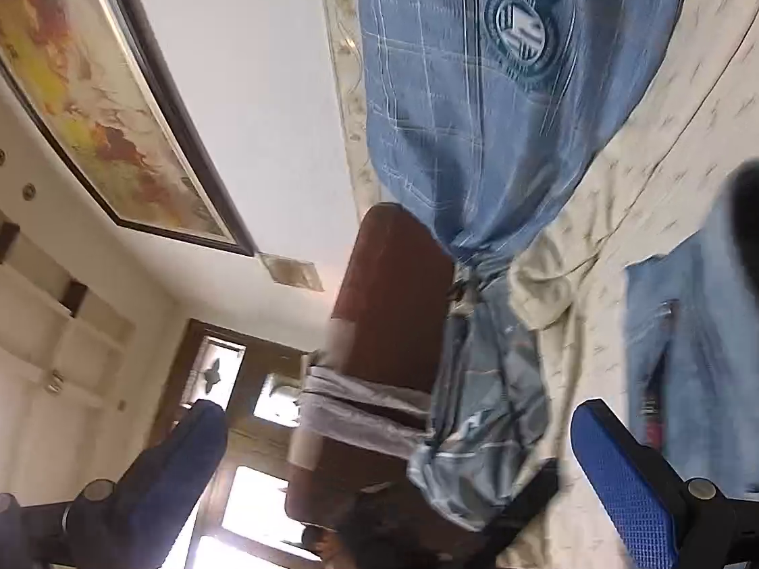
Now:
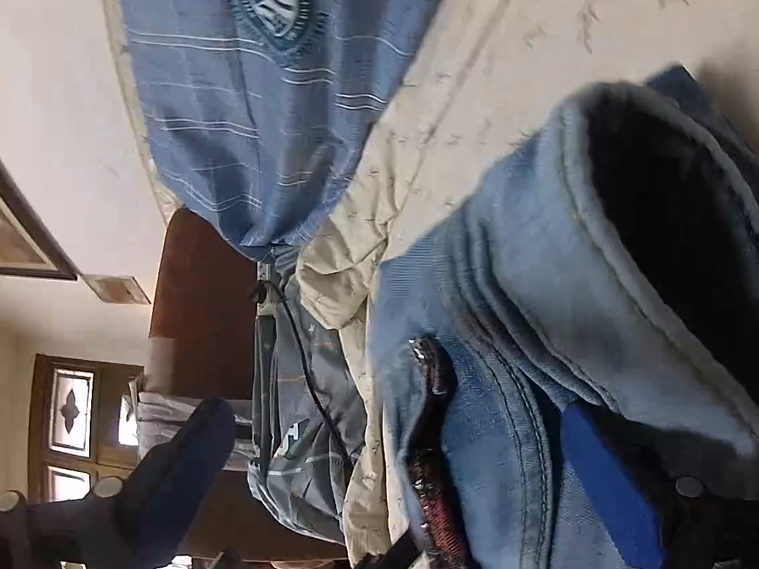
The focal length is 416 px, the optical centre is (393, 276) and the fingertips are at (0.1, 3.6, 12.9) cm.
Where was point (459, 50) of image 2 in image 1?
[686, 102]
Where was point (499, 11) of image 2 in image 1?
[720, 80]
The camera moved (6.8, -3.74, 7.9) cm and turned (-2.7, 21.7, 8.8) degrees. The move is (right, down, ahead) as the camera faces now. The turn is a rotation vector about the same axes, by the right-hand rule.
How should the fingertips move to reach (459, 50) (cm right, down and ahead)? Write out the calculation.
Same point in image 1: (686, 102)
Lens distortion: too large to triangulate
Depth ~ 26.7 cm
Right of the camera ~ 4.8 cm
Down from the camera ~ -16.4 cm
From the fingertips = (right, down, depth) - fingertips = (4.8, -16.4, 26.7) - (0.1, 3.6, 12.9) = (4.7, -20.0, 13.8) cm
Between the fingers? no
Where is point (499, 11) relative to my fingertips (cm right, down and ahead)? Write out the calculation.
Same point in image 1: (720, 80)
Lens distortion: too large to triangulate
Depth ~ 21.1 cm
Right of the camera ~ 6.5 cm
Down from the camera ~ -16.2 cm
From the fingertips = (right, down, depth) - fingertips = (6.5, -16.2, 21.1) - (0.1, 3.6, 12.9) = (6.4, -19.8, 8.2) cm
Between the fingers? no
